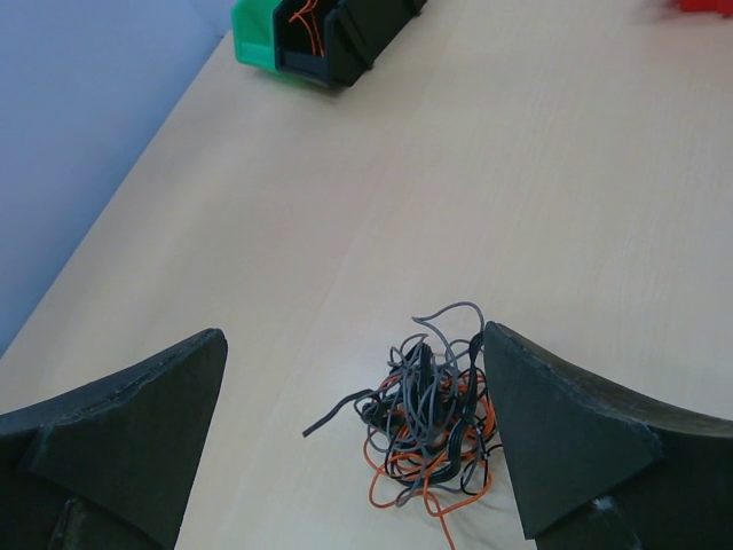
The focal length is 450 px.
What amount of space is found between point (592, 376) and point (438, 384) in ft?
0.445

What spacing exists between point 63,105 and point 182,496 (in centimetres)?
75.6

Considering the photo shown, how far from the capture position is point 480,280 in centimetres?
31.2

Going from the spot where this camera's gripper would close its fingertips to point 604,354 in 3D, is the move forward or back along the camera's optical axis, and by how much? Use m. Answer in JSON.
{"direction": "forward", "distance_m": 0.101}

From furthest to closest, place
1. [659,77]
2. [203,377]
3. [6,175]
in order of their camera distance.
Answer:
[6,175] → [659,77] → [203,377]

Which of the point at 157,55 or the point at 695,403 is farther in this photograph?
the point at 157,55

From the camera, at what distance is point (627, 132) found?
312mm

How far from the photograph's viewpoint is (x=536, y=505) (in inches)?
4.09

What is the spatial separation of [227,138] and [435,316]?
42.7 centimetres

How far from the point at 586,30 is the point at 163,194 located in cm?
53.0

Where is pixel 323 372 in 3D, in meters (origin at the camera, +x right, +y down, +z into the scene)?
(-0.034, 0.071, 0.339)

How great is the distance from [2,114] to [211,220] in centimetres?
37.1

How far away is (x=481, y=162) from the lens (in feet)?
1.194

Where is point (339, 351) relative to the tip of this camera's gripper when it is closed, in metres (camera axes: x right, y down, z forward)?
(-0.017, 0.035, 0.192)

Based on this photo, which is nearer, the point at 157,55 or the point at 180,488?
the point at 180,488

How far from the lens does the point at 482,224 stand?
33.4cm

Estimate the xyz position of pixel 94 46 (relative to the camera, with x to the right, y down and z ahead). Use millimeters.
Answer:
(-423, -357, 689)

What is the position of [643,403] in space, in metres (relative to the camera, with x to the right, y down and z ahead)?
(0.050, 0.023, 0.082)

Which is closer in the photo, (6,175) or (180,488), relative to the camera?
(180,488)

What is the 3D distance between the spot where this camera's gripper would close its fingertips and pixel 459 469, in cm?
12.4

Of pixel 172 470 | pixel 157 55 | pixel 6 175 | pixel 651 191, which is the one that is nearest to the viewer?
pixel 172 470

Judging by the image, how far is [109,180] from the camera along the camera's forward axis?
73.4cm

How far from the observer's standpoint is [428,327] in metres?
0.314

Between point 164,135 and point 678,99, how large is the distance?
2.231 ft

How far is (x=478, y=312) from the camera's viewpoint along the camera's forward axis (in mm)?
299

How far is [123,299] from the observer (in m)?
0.531

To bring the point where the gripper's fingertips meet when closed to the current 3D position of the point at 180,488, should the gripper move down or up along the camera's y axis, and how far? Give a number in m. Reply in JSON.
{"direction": "down", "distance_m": 0.034}
